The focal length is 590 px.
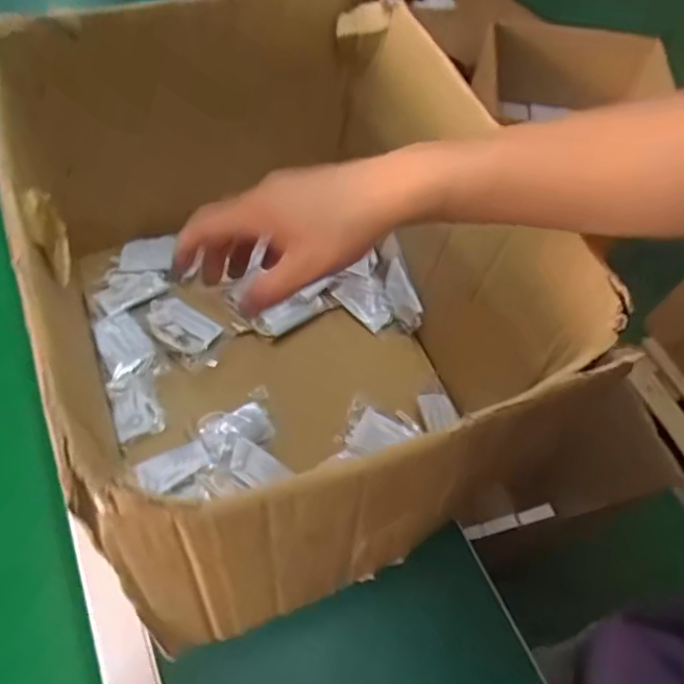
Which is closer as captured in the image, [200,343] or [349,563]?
[349,563]

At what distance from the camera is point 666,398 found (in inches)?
59.25

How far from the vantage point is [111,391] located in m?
0.585

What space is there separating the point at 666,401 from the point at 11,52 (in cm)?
153.2

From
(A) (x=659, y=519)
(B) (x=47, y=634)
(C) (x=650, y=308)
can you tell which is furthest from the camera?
(C) (x=650, y=308)

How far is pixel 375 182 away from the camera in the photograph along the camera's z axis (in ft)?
1.066

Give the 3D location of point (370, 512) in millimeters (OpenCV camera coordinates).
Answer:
(17, 102, 356)

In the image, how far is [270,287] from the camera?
1.202ft

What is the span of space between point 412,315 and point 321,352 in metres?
0.108

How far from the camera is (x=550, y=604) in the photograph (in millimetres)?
1319

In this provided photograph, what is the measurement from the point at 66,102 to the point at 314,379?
364 mm

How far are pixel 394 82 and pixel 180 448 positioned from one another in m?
0.399

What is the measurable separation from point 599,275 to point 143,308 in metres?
0.460

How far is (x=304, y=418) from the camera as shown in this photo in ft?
2.102

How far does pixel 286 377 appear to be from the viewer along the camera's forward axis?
645mm

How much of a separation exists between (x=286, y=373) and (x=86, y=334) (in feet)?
0.704

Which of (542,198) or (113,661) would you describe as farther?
(113,661)

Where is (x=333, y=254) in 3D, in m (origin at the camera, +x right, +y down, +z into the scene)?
(-0.006, -0.052, 0.350)

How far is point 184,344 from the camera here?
62.7 centimetres

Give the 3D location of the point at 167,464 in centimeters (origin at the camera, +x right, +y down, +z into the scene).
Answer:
(-16.4, 11.5, 54.7)

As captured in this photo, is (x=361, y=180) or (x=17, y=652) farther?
(x=17, y=652)

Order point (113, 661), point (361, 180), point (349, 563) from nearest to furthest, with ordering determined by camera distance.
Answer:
point (361, 180), point (349, 563), point (113, 661)

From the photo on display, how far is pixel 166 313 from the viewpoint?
0.641 metres
